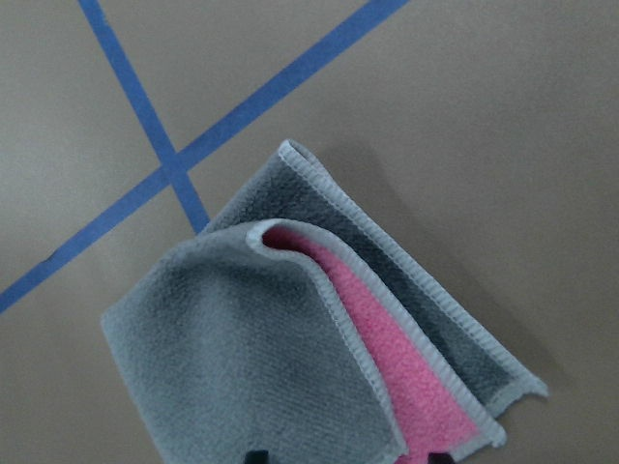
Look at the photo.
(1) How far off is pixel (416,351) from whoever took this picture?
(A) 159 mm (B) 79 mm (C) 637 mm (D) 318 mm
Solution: (A) 159 mm
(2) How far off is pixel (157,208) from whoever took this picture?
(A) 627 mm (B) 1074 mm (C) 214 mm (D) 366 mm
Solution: (C) 214 mm
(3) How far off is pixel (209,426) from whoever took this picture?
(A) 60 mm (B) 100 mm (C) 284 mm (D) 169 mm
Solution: (D) 169 mm
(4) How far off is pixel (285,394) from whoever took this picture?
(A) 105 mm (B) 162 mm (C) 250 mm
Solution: (B) 162 mm
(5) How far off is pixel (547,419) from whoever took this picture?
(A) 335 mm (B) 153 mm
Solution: (B) 153 mm
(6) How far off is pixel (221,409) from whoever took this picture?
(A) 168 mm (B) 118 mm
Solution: (A) 168 mm
